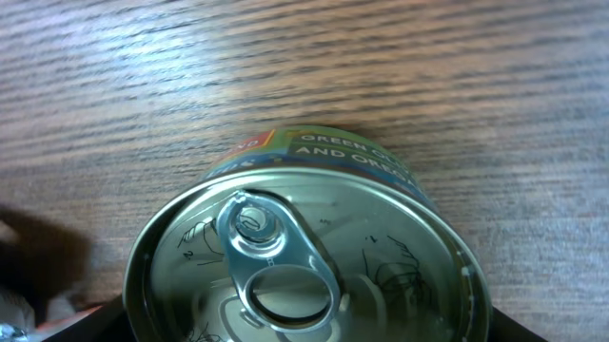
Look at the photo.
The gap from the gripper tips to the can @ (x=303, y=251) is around 0.043 metres.
